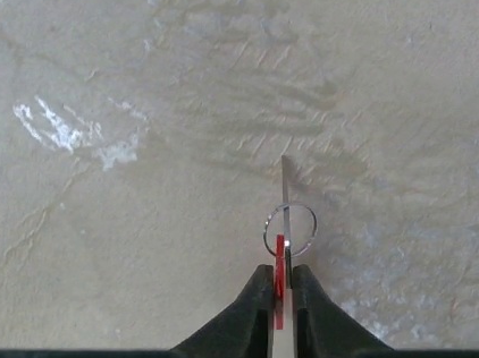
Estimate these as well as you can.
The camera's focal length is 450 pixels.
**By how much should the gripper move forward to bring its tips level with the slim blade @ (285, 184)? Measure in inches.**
1.4 inches

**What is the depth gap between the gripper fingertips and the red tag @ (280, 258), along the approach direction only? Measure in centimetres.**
0.9 centimetres

